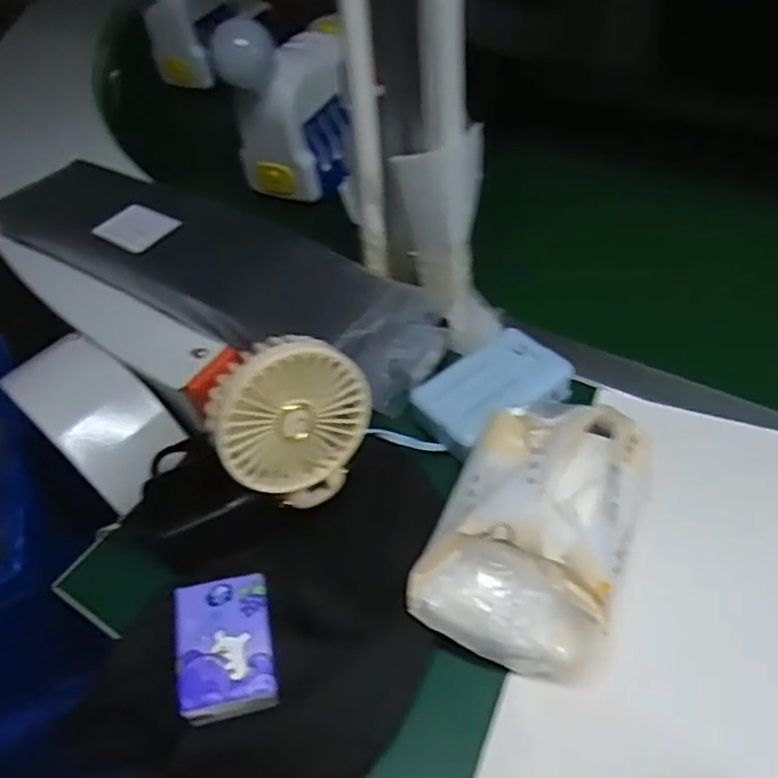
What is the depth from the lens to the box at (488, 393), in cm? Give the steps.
Opposite edges: (430, 433), (555, 352)
Real size across the line of sight ≈ 11.3 cm
Size in the image = sqrt((555 - 430)^2 + (433 - 352)^2) = 149 px
Focal length ≈ 690 px
Distance = focal length * real size / size in the image = 690 * 11.3 / 149 = 52.3 cm
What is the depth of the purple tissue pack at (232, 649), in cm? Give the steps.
Opposite edges: (225, 578), (225, 719)
Real size across the line of sight ≈ 8.3 cm
Size in the image = 719 - 578 = 141 px
Distance = focal length * real size / size in the image = 690 * 8.3 / 141 = 40.6 cm
